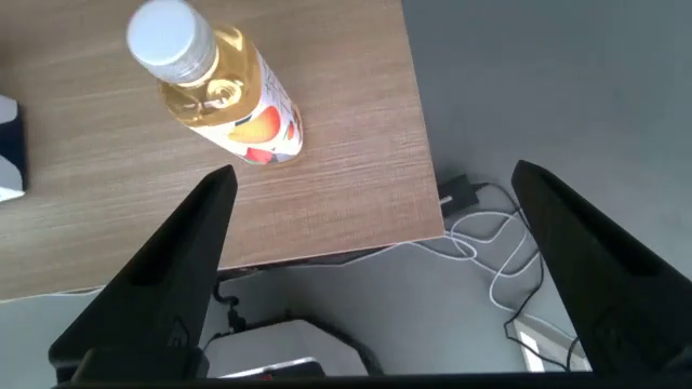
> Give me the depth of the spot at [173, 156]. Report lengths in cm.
Roughly 35.8 cm.
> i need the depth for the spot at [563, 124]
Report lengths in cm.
Maybe 103.0 cm.
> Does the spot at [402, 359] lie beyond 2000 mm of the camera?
No
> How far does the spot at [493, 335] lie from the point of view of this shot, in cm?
Looks like 94.0 cm.
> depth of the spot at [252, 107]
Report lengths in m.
0.229 m from the camera.
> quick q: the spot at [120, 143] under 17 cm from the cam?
No
